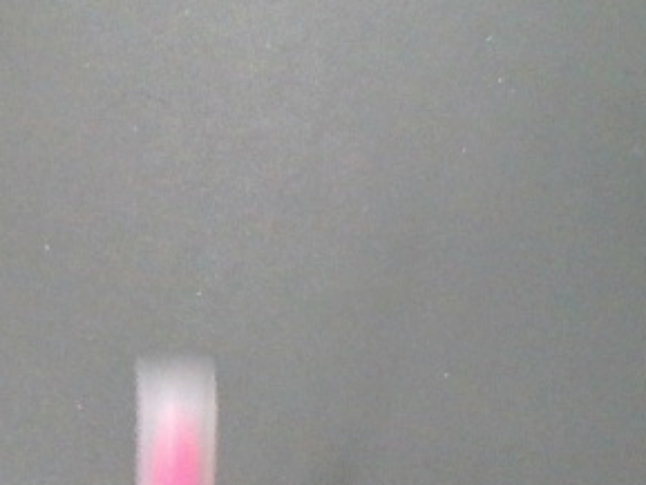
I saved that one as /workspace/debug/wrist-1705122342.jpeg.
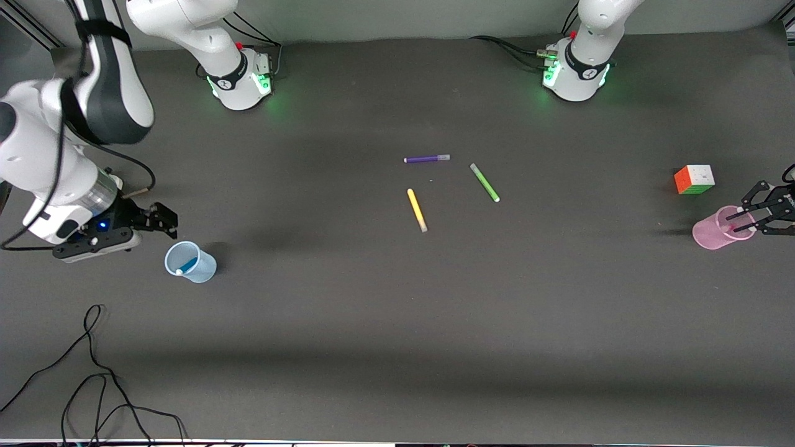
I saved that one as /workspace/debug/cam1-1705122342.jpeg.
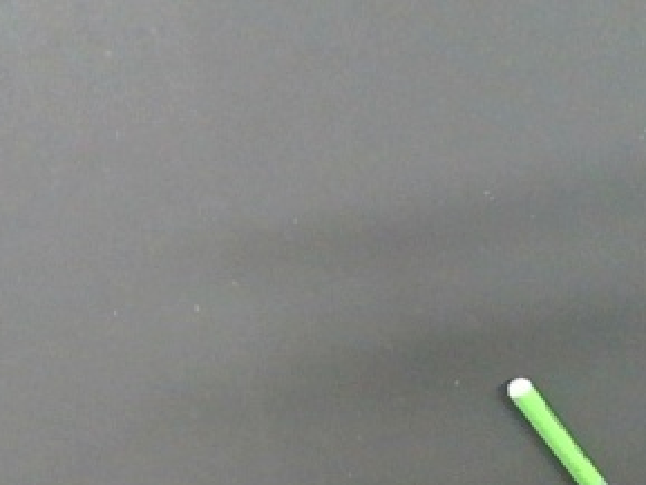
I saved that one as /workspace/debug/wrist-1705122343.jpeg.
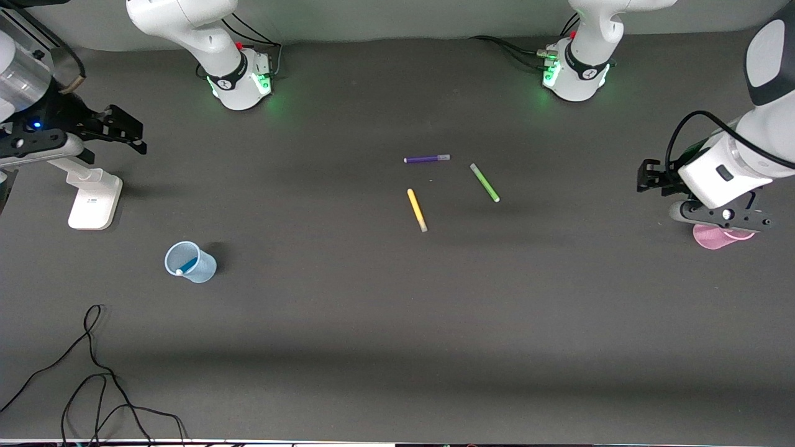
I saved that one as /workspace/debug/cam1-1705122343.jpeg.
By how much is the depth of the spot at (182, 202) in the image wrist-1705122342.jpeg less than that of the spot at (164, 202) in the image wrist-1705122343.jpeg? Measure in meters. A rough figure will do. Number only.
0.14
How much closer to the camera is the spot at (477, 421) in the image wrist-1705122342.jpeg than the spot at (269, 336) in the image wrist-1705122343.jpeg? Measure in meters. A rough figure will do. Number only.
0.21
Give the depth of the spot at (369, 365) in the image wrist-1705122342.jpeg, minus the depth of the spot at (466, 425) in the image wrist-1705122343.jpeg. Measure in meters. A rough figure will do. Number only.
-0.24
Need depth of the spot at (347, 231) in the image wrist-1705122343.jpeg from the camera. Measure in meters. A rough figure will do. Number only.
0.53
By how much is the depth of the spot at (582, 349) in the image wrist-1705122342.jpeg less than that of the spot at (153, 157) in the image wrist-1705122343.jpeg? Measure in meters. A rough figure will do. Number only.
0.15
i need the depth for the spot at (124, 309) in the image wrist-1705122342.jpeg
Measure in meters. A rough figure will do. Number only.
0.34
